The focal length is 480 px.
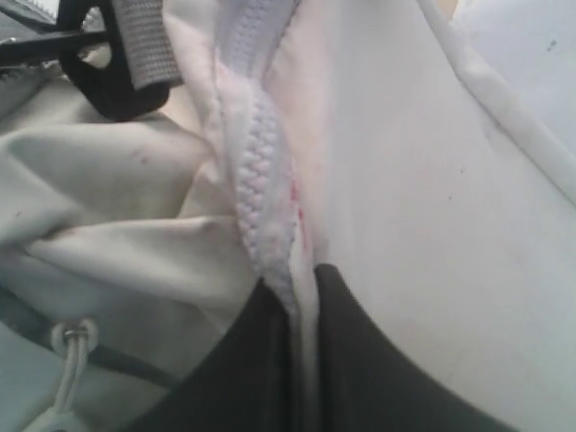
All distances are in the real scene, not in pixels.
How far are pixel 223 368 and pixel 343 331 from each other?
0.073ft

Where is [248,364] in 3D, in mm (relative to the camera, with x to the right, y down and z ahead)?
(-6, 24, 79)

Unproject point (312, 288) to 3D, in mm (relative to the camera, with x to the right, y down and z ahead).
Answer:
(5, 16, 106)

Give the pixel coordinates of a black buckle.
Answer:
(110, 82)

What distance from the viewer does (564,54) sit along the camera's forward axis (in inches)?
18.20

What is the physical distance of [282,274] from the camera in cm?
10.8

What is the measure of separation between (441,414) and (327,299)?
40mm

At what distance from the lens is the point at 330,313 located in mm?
94

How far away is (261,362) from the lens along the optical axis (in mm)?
80

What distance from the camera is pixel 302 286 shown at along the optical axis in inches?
4.17

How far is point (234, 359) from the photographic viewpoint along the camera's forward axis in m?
0.081

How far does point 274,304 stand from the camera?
0.100 metres

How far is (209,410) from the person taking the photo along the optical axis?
0.066 m

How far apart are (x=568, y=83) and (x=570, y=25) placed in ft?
0.177

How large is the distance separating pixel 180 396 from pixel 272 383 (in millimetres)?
13
